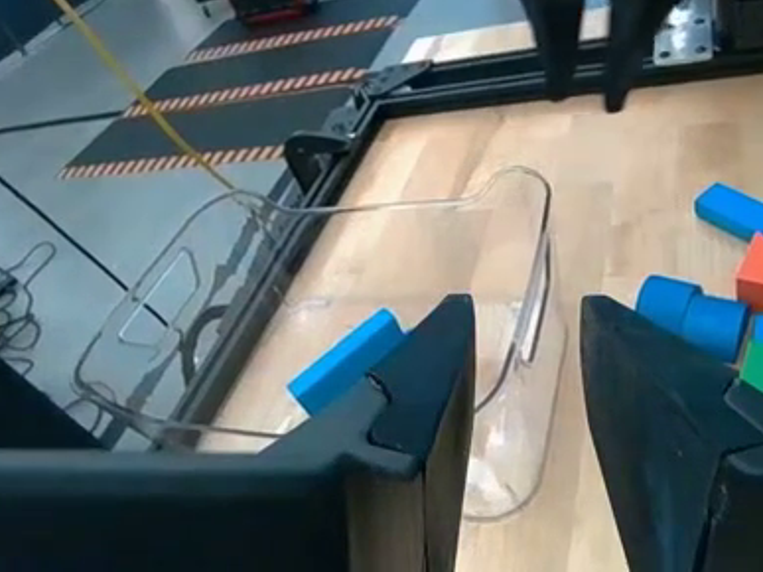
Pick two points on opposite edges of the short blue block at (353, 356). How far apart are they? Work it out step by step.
Actual span ≈ 7.1 cm
Opposite edges: (300, 401), (394, 323)
Span in the image = √((394 − 300)² + (401 − 323)²) = 122 px
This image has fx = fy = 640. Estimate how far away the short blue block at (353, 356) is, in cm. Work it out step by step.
Depth = focal length × actual span ÷ span in the image = 640 × 7.1 ÷ 122 = 37.2 cm
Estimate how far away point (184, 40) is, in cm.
408.2
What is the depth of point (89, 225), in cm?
262.3
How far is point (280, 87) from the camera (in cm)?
304.9
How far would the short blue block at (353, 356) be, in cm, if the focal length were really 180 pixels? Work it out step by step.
Depth = focal length × actual span ÷ span in the image = 180 × 7.1 ÷ 122 = 10.5 cm
